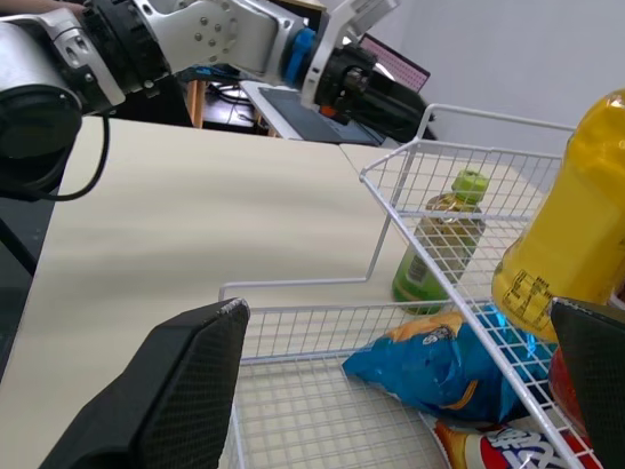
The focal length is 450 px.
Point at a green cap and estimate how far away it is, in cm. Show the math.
Position in the image: (471, 183)
Opposite edges: (456, 178), (484, 194)
Apparent size = √((484 - 456)² + (194 - 178)²) = 32 px
Physical size ≈ 2.9 cm
Depth = focal length × physical size / apparent size = 450 × 2.9 / 32 = 40.8 cm
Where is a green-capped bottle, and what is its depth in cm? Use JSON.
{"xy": [450, 239], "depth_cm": 39.8}
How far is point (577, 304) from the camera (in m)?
0.096
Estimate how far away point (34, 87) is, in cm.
27.8
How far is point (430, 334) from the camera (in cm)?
28.3
